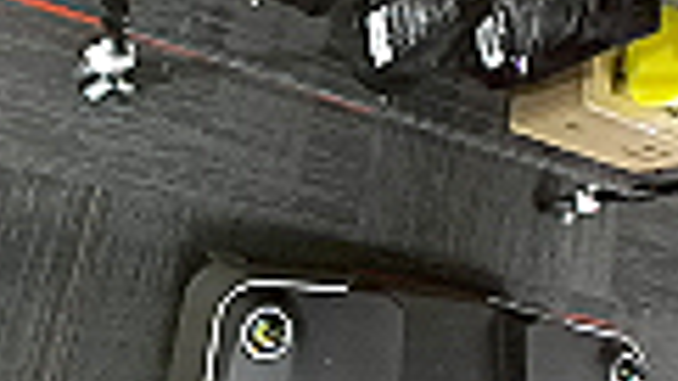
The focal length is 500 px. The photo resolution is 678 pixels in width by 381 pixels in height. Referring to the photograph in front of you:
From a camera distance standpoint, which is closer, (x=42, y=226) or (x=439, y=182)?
(x=42, y=226)

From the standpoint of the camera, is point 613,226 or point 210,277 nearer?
point 210,277

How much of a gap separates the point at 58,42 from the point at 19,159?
0.604 feet

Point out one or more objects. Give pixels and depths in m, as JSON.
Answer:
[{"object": "caster wheel", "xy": [109, 70], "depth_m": 0.686}]

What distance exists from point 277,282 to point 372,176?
1.342ft

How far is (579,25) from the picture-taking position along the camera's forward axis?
56.3 centimetres

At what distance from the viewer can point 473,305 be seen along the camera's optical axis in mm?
706

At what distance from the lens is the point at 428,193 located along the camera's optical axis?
37.88 inches

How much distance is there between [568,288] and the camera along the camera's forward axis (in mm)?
1069

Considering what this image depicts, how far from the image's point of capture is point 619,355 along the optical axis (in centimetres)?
71.8

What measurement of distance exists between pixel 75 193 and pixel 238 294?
1.138ft

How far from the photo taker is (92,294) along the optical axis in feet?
2.314

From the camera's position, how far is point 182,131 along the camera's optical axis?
79.2 centimetres

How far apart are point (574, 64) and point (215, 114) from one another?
52.2 centimetres

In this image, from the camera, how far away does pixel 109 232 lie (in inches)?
28.62

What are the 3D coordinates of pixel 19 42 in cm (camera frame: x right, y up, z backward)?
(-45.8, 21.3, -71.7)

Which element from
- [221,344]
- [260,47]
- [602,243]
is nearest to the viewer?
[221,344]

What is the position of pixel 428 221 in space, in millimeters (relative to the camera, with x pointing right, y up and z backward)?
(169, -59, -954)
